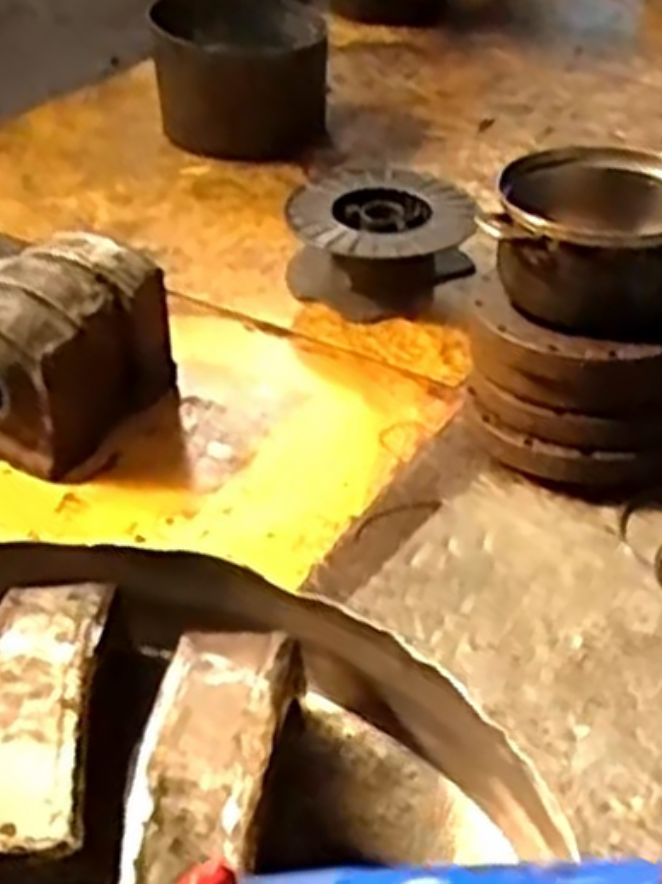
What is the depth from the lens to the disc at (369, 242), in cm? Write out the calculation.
Edges: (284, 213), (476, 213)
True size parallel to the image plane ≈ 21.8 cm
Apparent size = 476 - 284 = 192 px
Focal length ≈ 1250 px
Depth = focal length · true size / apparent size = 1250 · 21.8 / 192 = 141.9 cm
